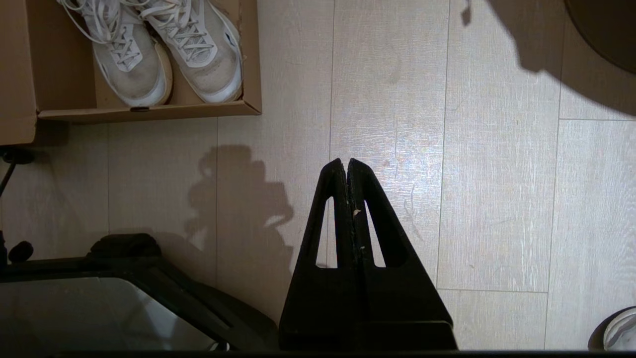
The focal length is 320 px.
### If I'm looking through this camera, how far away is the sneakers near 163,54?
The depth is 54 centimetres.

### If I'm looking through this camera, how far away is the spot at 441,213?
The depth is 60 centimetres.

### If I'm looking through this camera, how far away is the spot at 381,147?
The depth is 59 centimetres.

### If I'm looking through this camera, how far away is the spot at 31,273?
The depth is 36 centimetres.

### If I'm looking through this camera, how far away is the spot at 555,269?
The depth is 61 centimetres.

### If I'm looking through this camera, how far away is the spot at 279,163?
The depth is 59 centimetres.

